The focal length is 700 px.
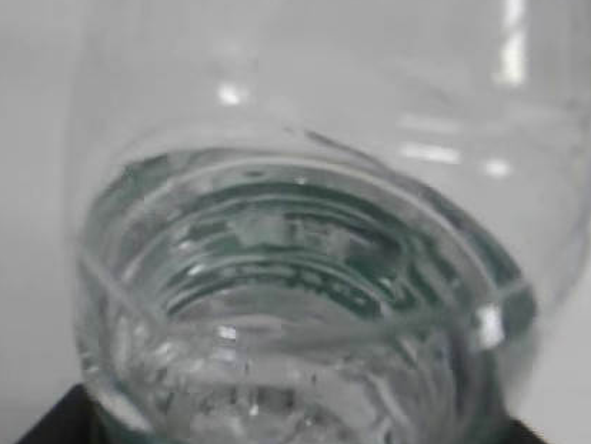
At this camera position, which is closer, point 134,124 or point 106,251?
point 106,251

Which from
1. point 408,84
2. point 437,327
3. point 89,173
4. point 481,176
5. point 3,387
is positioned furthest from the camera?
point 408,84

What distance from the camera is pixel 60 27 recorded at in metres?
0.322

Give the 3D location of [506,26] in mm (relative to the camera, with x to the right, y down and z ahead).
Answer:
(115, -107, 397)

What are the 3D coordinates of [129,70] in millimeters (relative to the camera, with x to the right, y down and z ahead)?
(-74, -67, 309)

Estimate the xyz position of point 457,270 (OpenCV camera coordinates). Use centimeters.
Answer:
(5.3, 1.6, 23.5)

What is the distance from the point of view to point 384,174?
0.272 m

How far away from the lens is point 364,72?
13.53 inches

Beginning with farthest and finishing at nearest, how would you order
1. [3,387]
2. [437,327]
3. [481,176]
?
[481,176]
[437,327]
[3,387]

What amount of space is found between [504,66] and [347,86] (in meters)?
0.089

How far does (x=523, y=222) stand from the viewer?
0.264 meters

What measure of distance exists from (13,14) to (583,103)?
270mm

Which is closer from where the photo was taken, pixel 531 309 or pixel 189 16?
pixel 531 309

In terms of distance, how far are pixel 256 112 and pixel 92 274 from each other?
0.125 metres

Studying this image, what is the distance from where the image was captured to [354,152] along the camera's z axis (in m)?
0.285

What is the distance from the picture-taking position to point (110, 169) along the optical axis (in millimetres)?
252

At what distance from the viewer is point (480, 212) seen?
0.266m

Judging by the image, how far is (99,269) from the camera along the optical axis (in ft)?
0.673

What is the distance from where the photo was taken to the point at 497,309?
0.737 ft

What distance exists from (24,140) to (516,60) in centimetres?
24.7

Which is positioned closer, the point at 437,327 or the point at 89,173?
the point at 437,327

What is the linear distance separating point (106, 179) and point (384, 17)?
0.204 m
